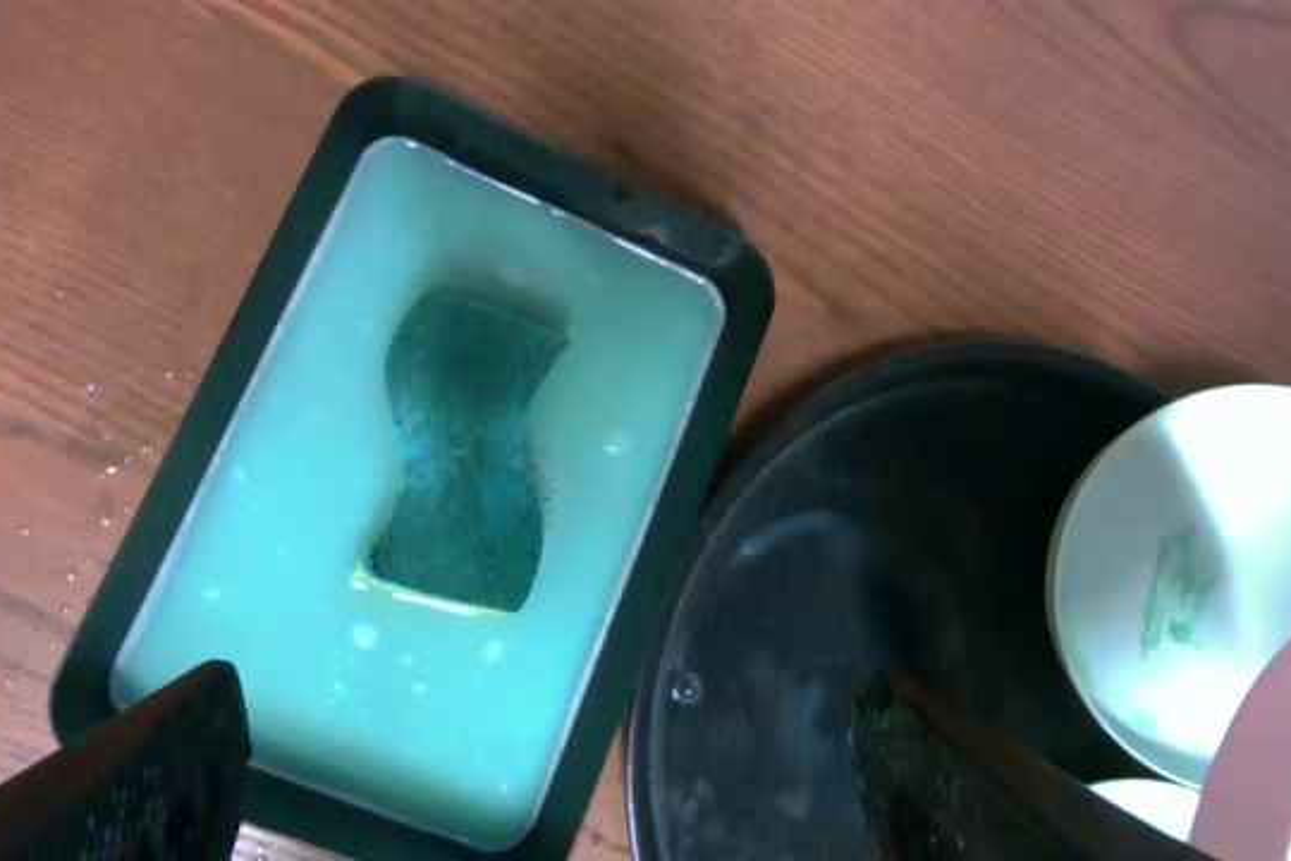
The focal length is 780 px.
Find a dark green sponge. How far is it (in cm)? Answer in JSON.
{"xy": [474, 350], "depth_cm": 30.6}
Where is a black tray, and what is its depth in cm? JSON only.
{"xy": [876, 527], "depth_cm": 35.1}
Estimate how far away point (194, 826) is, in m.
0.08
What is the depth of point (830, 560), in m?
0.35
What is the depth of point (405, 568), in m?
0.29
